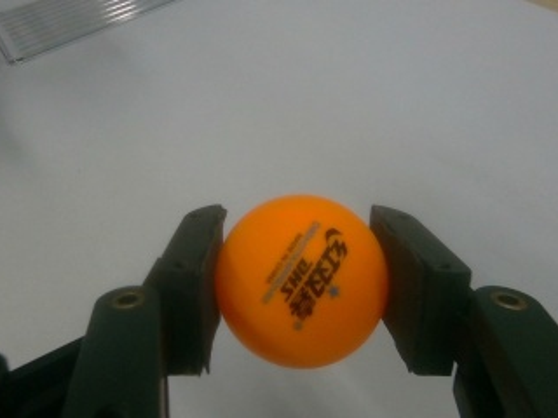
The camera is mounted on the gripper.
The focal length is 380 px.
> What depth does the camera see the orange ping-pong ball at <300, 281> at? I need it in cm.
It's roughly 7.6 cm from the lens.
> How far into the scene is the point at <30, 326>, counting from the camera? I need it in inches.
Its depth is about 6.6 in.
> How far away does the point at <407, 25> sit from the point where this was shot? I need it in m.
0.306 m, roughly.
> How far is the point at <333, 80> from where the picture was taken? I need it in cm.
Somewhere near 26.6 cm.
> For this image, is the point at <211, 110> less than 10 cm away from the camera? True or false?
False.
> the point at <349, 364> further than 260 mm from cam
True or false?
False.
